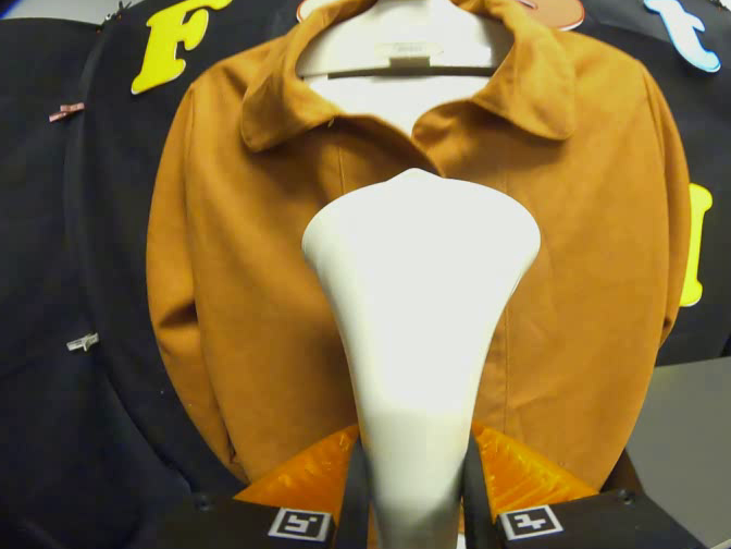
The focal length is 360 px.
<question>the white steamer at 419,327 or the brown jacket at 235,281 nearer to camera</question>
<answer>The white steamer</answer>
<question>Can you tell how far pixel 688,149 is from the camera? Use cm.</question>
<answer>~47.9 centimetres</answer>
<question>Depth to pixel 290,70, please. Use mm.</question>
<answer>~182 millimetres</answer>
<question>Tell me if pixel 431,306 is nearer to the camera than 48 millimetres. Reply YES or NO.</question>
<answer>NO</answer>
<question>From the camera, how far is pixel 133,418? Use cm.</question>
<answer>~82.5 centimetres</answer>
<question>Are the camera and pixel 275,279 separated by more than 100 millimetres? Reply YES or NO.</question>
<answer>YES</answer>
